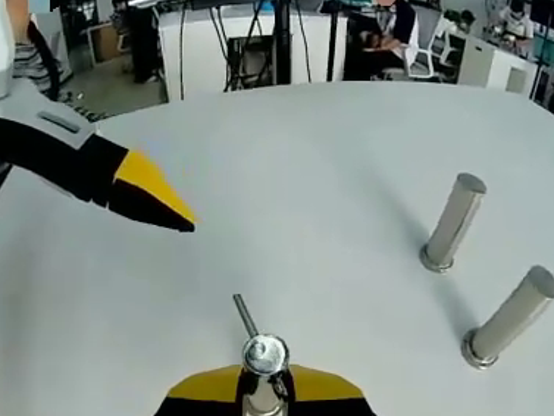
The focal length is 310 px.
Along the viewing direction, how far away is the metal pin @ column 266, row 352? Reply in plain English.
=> The metal pin @ column 266, row 352 sits about 87 mm away.
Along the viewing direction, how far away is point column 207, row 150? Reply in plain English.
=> Point column 207, row 150 sits about 297 mm away.
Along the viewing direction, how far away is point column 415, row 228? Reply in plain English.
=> Point column 415, row 228 sits about 216 mm away.
